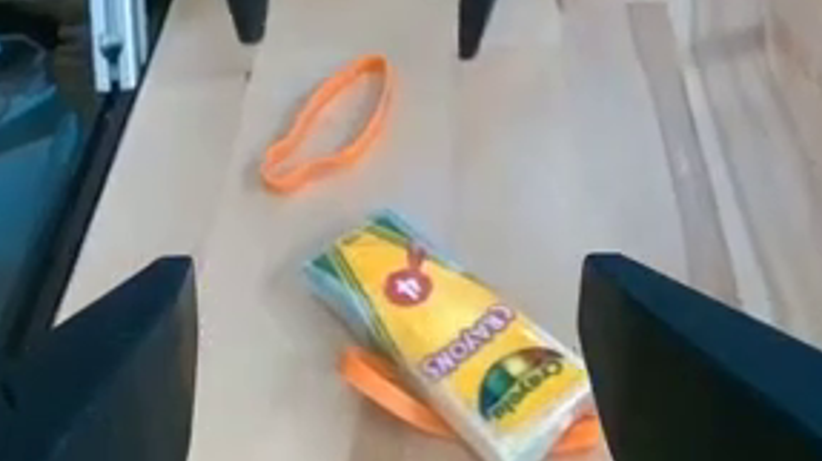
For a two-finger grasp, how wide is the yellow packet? 3.6 cm
